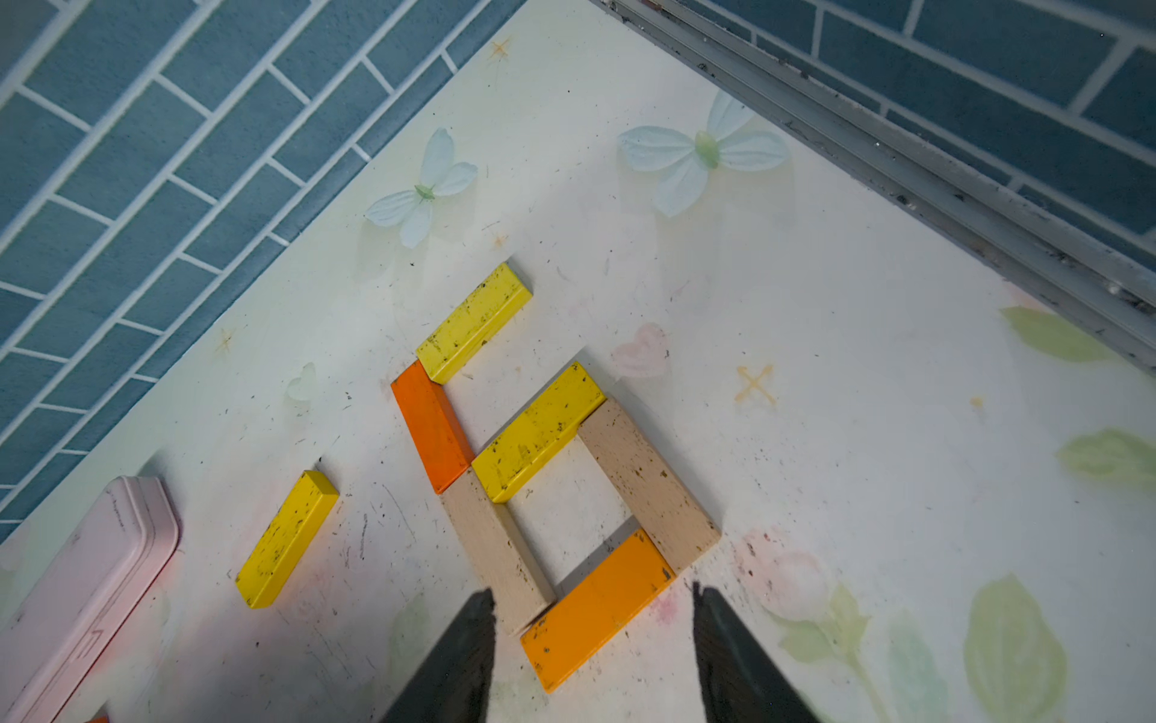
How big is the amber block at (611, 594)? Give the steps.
Real size: about 8.8 cm
Edge pixels: (533, 666), (658, 552)
Apparent size = sqrt((658 - 533)^2 + (666 - 552)^2) = 169 px
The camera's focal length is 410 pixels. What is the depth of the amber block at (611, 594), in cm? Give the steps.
Distance = focal length * real size / apparent size = 410 * 8.8 / 169 = 21.3 cm
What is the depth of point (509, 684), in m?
0.229
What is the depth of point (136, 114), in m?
0.318
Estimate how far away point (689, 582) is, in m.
0.211
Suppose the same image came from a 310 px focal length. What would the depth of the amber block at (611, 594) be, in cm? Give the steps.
Distance = focal length * real size / apparent size = 310 * 8.8 / 169 = 16.1 cm
